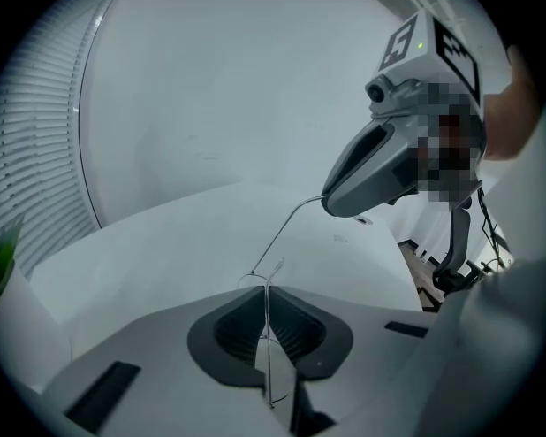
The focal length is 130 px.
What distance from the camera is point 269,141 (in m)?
0.588

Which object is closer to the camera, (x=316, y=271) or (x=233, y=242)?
(x=316, y=271)

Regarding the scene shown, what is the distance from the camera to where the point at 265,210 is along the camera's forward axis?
343 millimetres

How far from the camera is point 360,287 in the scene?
15.3cm

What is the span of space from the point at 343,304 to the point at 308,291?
0.160ft

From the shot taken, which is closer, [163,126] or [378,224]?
[378,224]

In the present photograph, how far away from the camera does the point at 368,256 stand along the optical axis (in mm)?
211

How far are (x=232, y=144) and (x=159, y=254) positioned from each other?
1.835 ft

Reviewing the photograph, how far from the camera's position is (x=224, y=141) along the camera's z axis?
543 mm

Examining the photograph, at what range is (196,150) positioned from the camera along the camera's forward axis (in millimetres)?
525

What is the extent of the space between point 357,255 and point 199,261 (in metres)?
0.262

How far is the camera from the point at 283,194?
49.0cm

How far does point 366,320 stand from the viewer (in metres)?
0.120

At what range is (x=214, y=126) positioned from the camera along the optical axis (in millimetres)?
498

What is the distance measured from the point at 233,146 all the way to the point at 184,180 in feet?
0.967

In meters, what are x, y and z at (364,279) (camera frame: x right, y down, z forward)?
(0.136, 0.090, 0.166)

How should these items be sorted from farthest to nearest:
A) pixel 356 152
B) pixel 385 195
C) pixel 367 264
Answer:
pixel 367 264
pixel 356 152
pixel 385 195

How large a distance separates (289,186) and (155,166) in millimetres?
686

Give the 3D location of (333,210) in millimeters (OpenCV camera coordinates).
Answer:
(49, -6, 103)

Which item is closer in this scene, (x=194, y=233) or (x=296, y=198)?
(x=194, y=233)

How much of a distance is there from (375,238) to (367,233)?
0.024 metres

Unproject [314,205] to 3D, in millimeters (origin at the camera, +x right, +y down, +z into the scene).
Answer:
(135, -41, 416)

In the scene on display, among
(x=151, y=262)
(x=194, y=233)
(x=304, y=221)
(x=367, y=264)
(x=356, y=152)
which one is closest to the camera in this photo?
(x=356, y=152)
